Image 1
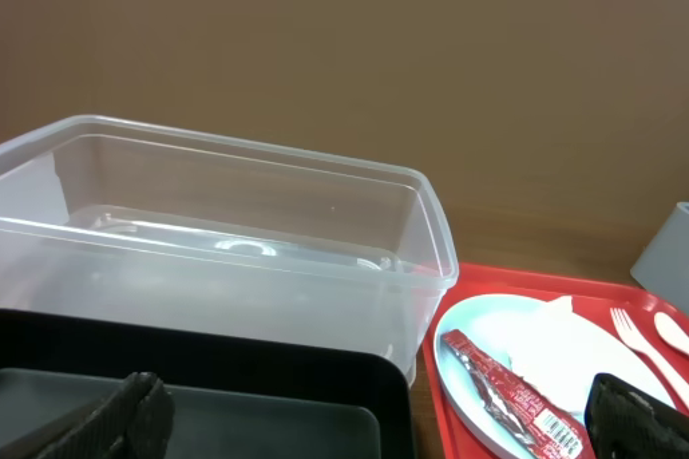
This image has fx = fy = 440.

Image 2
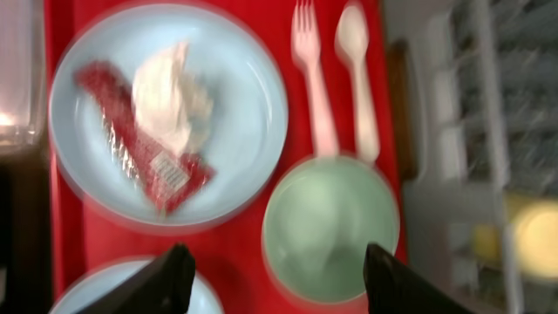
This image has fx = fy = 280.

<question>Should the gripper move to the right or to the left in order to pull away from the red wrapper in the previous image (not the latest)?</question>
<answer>Left.</answer>
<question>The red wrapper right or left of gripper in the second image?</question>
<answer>Left.</answer>
